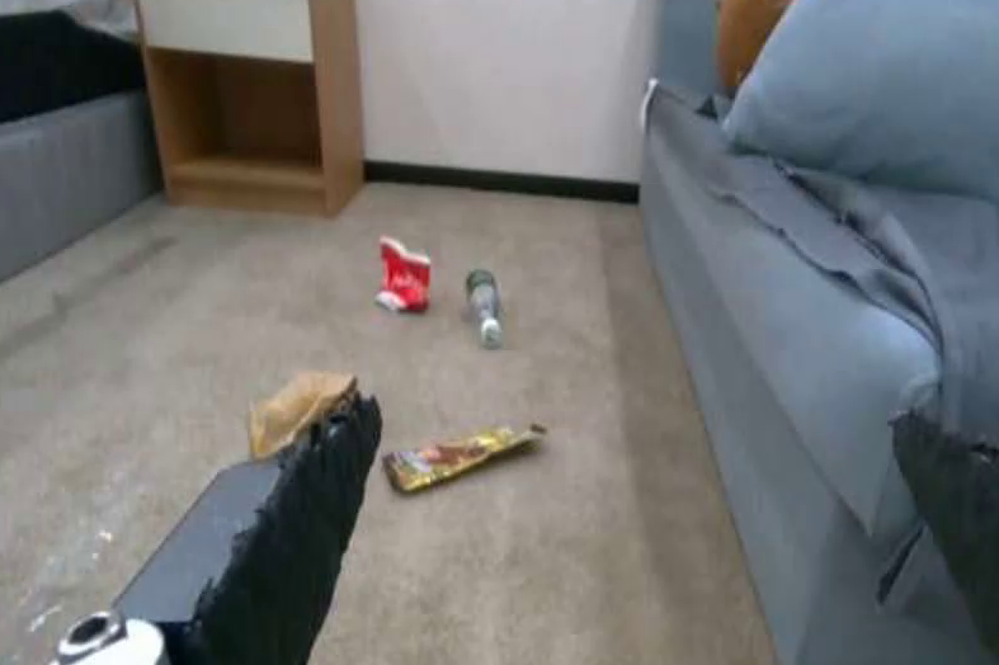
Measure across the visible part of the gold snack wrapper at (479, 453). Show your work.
True span ≈ 22.0 cm
Opposite edges: (387, 475), (540, 439)
Apparent span = √((540 - 387)² + (475 - 439)²) = 157 px
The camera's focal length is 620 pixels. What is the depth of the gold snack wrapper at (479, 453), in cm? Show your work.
Depth = focal length · true span / apparent span = 620 · 22.0 / 157 = 86.9 cm
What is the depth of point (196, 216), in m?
1.472
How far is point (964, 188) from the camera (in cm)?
70.8
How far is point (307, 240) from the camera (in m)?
1.420
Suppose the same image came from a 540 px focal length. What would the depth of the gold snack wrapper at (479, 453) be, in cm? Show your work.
Depth = focal length · true span / apparent span = 540 · 22.0 / 157 = 75.7 cm
